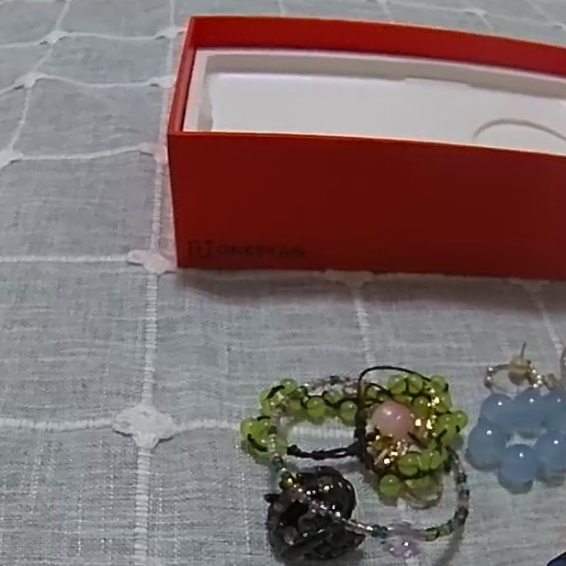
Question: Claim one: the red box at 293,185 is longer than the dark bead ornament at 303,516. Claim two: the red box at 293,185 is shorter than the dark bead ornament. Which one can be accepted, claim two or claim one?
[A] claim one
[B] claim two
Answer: [A] claim one

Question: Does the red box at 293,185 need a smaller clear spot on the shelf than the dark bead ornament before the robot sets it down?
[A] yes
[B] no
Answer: [B] no

